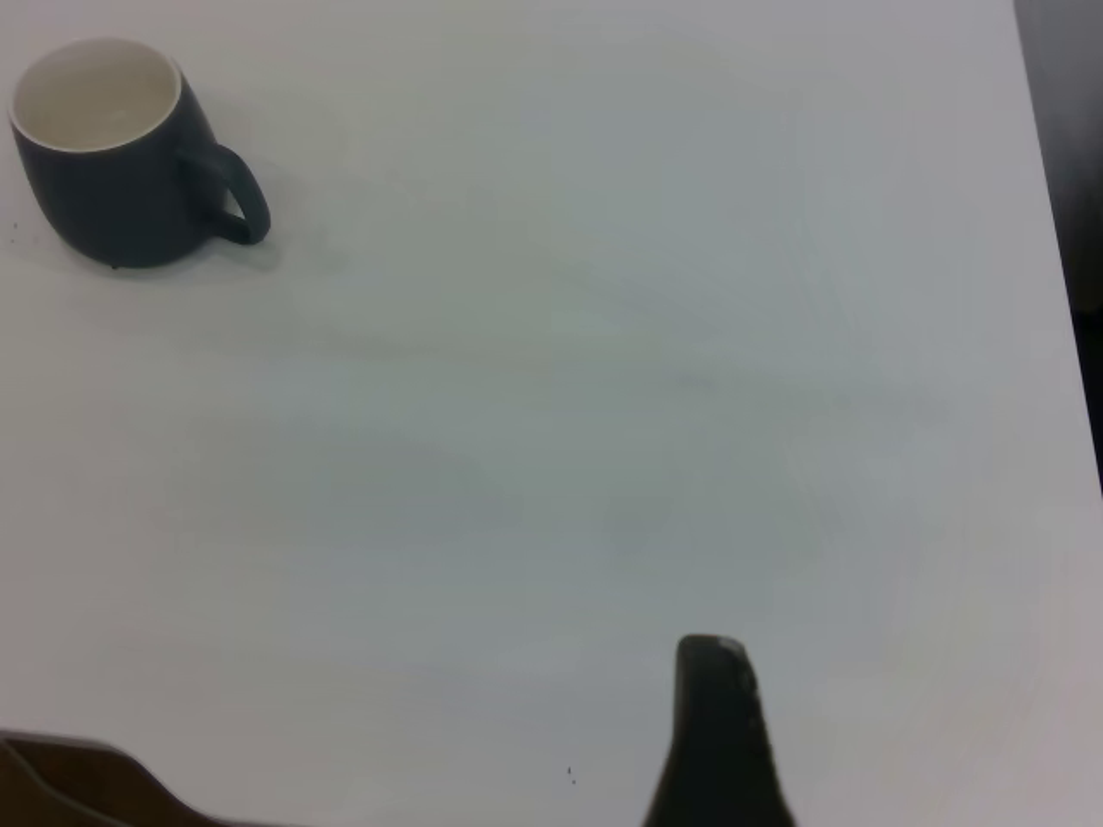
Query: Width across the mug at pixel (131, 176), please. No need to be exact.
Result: Best guess: 95 millimetres.
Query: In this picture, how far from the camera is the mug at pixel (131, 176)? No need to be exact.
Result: I'd say 502 millimetres.
